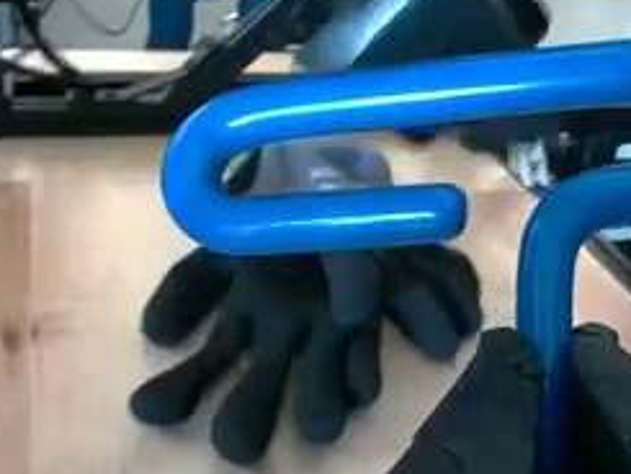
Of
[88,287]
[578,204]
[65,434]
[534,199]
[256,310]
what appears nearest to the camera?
[578,204]

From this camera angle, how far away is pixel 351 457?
0.348m

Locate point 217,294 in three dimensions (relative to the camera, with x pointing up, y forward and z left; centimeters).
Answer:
(-2.9, 43.2, 4.6)

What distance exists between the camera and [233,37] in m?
0.596

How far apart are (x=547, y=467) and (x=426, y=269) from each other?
34.2 cm

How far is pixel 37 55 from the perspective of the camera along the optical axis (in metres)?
0.646

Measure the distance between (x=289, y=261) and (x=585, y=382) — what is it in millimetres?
353

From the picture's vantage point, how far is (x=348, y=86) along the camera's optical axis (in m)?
0.100

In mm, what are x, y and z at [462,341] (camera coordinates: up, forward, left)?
(-52, 408, -73)

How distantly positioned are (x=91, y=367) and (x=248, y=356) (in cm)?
6.7

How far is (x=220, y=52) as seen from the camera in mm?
597

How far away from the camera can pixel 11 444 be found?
1.152 feet

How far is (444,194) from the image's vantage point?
0.108 meters

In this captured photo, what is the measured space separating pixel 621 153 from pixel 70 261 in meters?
0.463

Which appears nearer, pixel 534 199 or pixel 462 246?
pixel 462 246

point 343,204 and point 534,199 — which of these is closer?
point 343,204

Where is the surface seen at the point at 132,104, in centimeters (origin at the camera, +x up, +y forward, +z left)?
(9.1, 60.5, 12.1)

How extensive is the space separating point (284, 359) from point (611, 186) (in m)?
0.297

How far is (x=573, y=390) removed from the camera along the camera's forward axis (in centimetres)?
8.7

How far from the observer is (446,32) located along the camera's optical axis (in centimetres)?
18.4

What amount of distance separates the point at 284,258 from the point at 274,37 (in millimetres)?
222

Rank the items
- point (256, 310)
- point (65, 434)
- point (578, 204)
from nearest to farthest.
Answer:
1. point (578, 204)
2. point (65, 434)
3. point (256, 310)

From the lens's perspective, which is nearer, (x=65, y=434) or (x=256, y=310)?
(x=65, y=434)
